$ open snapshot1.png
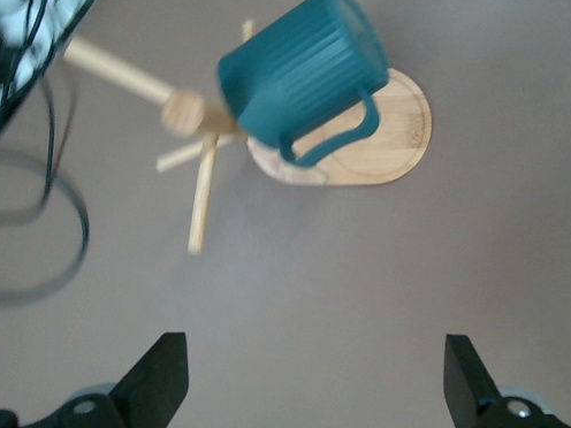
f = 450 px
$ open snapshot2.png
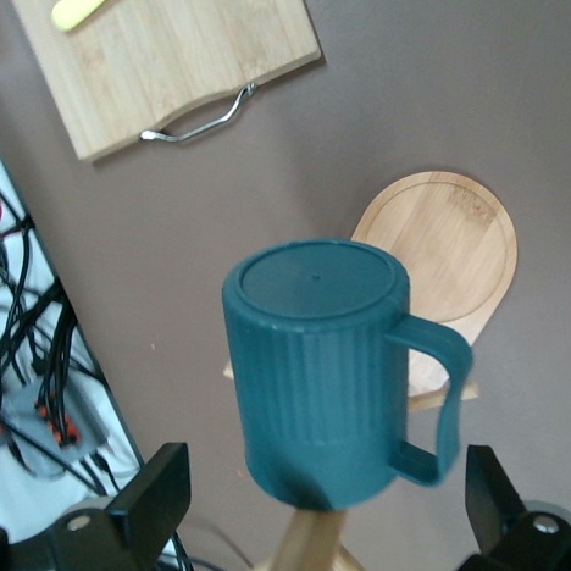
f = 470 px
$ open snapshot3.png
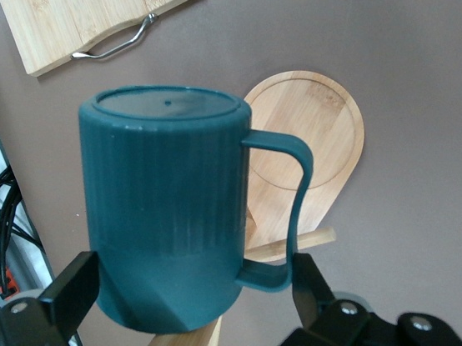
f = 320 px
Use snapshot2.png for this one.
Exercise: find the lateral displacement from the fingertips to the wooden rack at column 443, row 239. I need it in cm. 8.4 centimetres right
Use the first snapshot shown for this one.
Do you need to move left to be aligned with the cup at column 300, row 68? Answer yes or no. Yes
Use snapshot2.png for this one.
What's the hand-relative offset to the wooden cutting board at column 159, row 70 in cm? 16.0 centimetres left, then 23.4 centimetres up, then 26.2 centimetres forward
